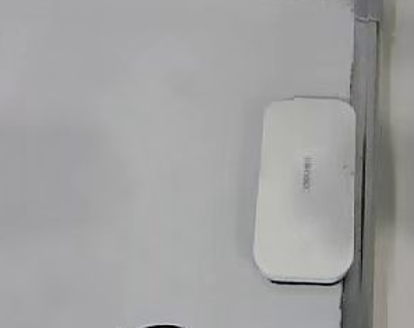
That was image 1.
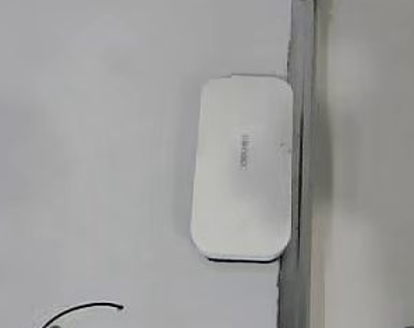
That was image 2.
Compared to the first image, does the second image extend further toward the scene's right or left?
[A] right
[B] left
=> [A]
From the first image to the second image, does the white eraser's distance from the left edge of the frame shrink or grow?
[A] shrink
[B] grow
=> [A]
